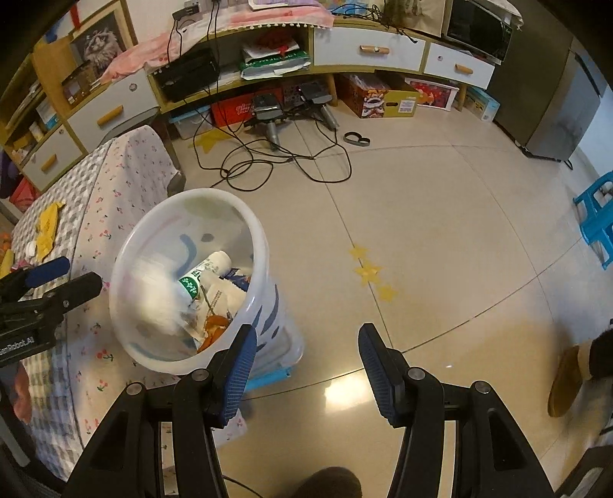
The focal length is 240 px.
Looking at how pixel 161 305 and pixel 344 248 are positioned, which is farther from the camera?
pixel 344 248

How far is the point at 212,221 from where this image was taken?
0.850 ft

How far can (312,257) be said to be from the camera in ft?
1.724

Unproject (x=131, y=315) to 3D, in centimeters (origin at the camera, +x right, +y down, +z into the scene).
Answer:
(-19.0, 4.9, 20.0)

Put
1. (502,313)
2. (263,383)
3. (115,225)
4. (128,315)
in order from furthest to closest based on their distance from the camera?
1. (502,313)
2. (263,383)
3. (115,225)
4. (128,315)

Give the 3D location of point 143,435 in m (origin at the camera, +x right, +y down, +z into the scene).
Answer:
(-0.050, 0.051, 0.046)

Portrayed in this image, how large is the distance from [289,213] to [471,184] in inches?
24.43

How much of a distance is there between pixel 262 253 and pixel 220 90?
2.453 feet

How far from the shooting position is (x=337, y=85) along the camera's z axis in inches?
30.43

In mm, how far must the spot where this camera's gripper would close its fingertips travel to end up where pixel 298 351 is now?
219

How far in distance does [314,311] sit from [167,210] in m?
0.338

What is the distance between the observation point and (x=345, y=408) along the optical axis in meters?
0.397

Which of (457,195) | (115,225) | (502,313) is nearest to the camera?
(115,225)

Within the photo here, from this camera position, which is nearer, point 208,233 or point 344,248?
point 208,233

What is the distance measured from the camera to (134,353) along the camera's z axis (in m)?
0.159

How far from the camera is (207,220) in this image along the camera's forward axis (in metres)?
0.256

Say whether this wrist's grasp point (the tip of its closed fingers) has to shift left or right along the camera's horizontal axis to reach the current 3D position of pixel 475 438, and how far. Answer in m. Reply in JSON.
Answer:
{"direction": "right", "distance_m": 0.049}

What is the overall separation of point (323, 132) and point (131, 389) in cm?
84.6

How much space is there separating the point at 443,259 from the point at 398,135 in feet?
1.676

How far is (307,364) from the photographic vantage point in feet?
1.423

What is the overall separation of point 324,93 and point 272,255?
63.1cm

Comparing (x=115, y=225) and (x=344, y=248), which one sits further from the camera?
(x=344, y=248)

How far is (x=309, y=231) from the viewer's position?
1.814 feet

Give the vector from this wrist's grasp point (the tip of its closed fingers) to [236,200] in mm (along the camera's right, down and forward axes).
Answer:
(-67, -101, 78)

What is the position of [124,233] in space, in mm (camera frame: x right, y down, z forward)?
(-246, -48, 244)

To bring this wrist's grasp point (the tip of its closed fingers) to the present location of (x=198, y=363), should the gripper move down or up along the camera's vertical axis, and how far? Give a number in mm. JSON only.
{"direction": "down", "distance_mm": 34}

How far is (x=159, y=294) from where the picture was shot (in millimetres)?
258
